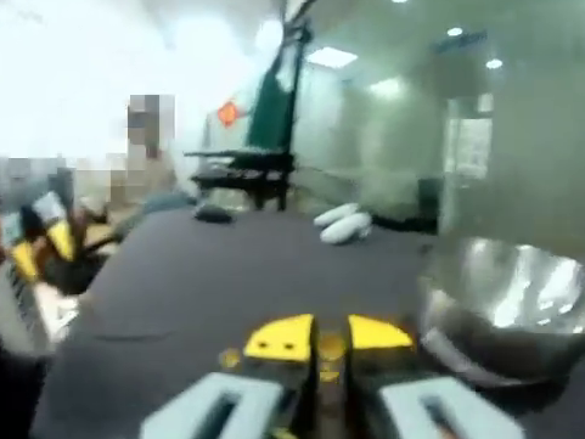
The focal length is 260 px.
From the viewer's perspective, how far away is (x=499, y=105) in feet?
1.275

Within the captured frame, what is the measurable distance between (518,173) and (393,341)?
1.750 feet

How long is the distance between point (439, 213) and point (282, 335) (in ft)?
2.192

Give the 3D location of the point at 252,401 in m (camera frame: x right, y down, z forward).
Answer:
(-0.012, 0.046, 0.052)

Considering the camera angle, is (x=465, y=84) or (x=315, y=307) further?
(x=465, y=84)

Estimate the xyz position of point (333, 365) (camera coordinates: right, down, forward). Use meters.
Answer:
(0.030, 0.123, 0.187)

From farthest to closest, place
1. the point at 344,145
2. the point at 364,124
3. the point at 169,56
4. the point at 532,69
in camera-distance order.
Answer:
the point at 169,56 > the point at 344,145 > the point at 364,124 > the point at 532,69

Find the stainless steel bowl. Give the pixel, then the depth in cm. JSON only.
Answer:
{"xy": [516, 305], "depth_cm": 17.0}

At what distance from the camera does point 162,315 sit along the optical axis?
9.09 inches

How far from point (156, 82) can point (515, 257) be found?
12.667ft

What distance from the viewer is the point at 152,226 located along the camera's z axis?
514 mm

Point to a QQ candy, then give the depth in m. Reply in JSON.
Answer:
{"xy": [328, 348], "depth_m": 0.209}

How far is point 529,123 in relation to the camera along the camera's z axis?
1.058ft

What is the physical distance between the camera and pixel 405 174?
2.441ft

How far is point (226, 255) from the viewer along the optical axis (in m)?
0.408

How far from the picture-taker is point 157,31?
96.06 inches

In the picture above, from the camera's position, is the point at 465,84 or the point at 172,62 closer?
the point at 465,84

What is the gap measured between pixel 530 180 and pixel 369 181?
0.636 m

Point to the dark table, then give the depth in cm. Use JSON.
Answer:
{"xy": [174, 283], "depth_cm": 29.8}

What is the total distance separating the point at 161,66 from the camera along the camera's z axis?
2.707 metres
